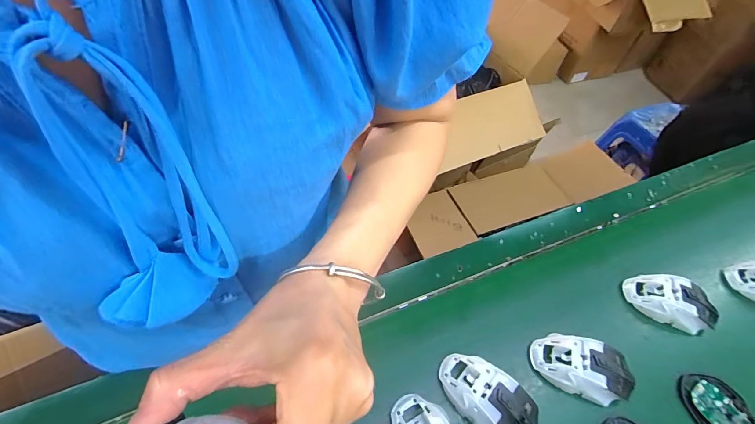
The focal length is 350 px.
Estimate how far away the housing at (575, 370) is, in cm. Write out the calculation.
Endpoints: (529, 345), (634, 386)
Real span ≈ 13.7 cm
Apparent span = √((634 − 529)² + (386 − 345)²) = 113 px
Distance = focal length × real span ÷ apparent span = 350 × 13.7 ÷ 113 = 42.4 cm
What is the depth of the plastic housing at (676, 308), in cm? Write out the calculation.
Endpoints: (622, 282), (718, 320)
Real span ≈ 14.3 cm
Apparent span = √((718 − 622)² + (320 − 282)²) = 103 px
Distance = focal length × real span ÷ apparent span = 350 × 14.3 ÷ 103 = 48.6 cm
